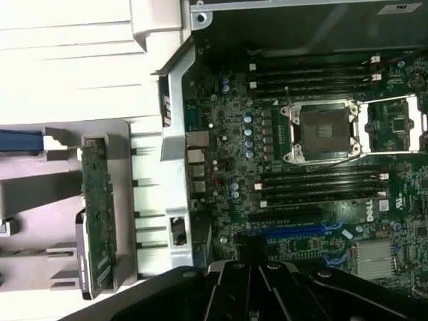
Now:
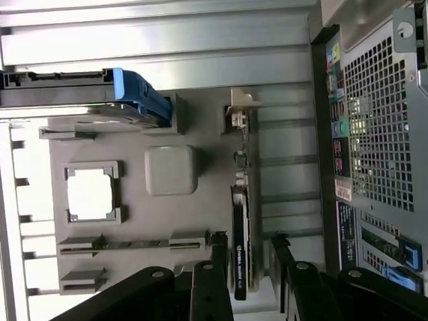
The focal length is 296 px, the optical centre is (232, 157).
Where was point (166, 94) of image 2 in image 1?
[39, 128]
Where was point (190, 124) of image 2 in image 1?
[71, 150]
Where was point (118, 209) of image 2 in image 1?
[7, 223]
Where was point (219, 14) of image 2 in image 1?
[97, 58]
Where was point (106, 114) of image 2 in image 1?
out of view
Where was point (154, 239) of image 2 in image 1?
[41, 248]
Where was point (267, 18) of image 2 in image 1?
[138, 61]
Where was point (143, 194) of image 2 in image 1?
[33, 210]
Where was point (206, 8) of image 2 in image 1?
[87, 53]
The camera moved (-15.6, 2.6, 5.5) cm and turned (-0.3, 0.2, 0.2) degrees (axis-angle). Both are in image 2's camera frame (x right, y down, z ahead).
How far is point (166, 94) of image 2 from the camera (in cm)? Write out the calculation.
Same point in image 1: (39, 128)
Lens distortion: small
With the camera's turn undone = (39, 128) rotated by (0.3, -0.2, -0.2) degrees = (37, 127)
Parallax in x = 37 - 166 = -129 px
Pixels from centre = 37 - 232 = -195 px
Depth = (focal length * move right - pixels from centre * move ahead) / parallax = (296 * (-15.6) - (-195) * 5.5) / (-129) = (-4617.6 - (-1072.5)) / (-129) = -3545.1 / (-129) = 27.5 cm
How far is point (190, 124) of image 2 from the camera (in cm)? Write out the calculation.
Same point in image 1: (71, 150)
Lens distortion: small
With the camera's turn undone = (71, 150) rotated by (0.3, -0.2, -0.2) degrees = (70, 149)
Parallax in x = 70 - 190 = -120 px
Pixels from centre = 70 - 232 = -162 px
Depth = (focal length * move right - pixels from centre * move ahead) / parallax = (296 * (-15.6) - (-162) * 5.5) / (-120) = (-4617.6 - (-891)) / (-120) = -3726.6 / (-120) = 31.1 cm
